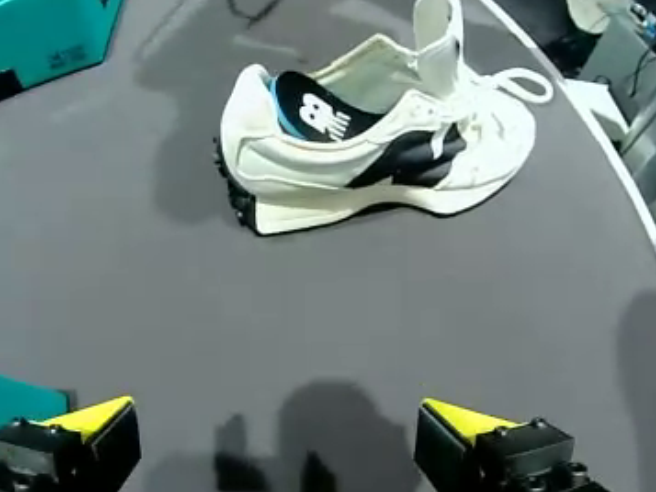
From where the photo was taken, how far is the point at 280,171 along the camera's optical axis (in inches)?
9.94

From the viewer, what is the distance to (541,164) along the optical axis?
0.375 meters

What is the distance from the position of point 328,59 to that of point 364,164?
22.7cm

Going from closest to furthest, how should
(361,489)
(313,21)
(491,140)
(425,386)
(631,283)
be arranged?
(361,489) → (425,386) → (491,140) → (631,283) → (313,21)

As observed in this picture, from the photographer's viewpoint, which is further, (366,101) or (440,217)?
(440,217)

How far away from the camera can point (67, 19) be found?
12.59 inches

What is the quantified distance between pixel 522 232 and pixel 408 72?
0.176 meters

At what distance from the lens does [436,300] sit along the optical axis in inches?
11.52

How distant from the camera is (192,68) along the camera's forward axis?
1.286 ft

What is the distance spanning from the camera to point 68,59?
14.49 inches

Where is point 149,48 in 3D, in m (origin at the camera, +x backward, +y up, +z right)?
(-0.410, 0.255, -0.219)

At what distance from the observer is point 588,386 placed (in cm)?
26.9

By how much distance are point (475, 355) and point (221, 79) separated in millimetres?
365

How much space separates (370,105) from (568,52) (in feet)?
8.106

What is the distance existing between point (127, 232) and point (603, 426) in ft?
1.478

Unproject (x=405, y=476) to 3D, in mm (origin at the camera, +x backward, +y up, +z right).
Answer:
(-232, -158, 56)

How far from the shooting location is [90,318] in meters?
0.259

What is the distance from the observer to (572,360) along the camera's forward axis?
27.8 centimetres

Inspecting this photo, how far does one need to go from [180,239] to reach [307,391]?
0.155 meters

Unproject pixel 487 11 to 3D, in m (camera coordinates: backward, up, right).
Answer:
(-0.537, 0.401, 0.280)

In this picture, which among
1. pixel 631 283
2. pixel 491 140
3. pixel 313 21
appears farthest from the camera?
pixel 313 21

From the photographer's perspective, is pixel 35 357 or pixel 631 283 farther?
pixel 631 283

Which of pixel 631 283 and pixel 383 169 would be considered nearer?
pixel 383 169
